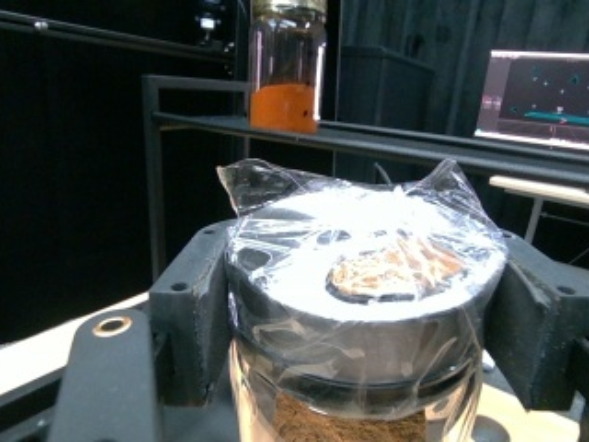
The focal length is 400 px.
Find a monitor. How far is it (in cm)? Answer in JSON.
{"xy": [573, 91], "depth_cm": 159.3}
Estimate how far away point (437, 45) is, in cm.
205.6
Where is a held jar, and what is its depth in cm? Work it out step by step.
Pixel: (288, 63)
Opposite edges: (250, 63), (323, 66)
Apparent span = √((323 - 250)² + (66 - 63)²) = 73 px
Real span ≈ 5.4 cm
Distance = focal length · real span / apparent span = 400 · 5.4 / 73 = 29.6 cm
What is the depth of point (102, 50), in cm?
115.0
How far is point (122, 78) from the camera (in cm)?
122.1
